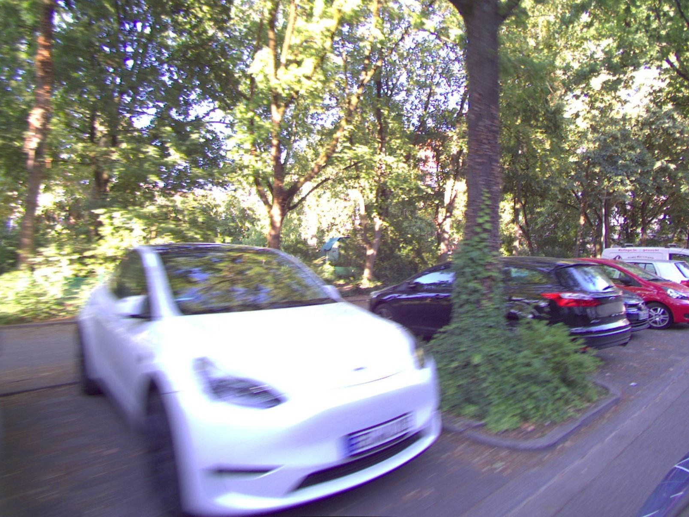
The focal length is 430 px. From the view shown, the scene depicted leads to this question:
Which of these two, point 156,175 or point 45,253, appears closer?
point 45,253

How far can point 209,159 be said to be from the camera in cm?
1495

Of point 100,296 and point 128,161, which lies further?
point 128,161

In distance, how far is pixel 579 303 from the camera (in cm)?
545

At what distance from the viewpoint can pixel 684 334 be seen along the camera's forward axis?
8.20 m

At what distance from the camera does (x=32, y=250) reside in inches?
421

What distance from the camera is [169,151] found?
466 inches

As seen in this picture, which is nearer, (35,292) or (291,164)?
(35,292)

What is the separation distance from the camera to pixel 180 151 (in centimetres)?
1160

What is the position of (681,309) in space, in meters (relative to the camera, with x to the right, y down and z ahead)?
(6.90, 1.01, 8.75)

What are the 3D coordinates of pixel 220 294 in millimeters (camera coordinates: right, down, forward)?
(-1359, 376, 4698)

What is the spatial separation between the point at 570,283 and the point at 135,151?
10913 millimetres

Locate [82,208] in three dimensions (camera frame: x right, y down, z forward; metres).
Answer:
(-7.49, -1.39, 12.21)

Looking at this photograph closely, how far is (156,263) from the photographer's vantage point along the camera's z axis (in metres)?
3.45

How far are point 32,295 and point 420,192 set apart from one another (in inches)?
462

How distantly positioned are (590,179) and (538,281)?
2437cm

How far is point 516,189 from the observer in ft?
78.0

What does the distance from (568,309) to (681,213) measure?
40.5 metres

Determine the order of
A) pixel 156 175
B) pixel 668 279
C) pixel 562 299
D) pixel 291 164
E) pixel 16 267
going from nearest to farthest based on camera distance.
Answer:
1. pixel 562 299
2. pixel 668 279
3. pixel 16 267
4. pixel 156 175
5. pixel 291 164

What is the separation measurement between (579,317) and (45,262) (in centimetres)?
1239

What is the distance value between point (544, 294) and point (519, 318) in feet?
1.59

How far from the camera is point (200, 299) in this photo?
526 centimetres

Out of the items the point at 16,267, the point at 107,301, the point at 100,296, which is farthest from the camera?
the point at 16,267
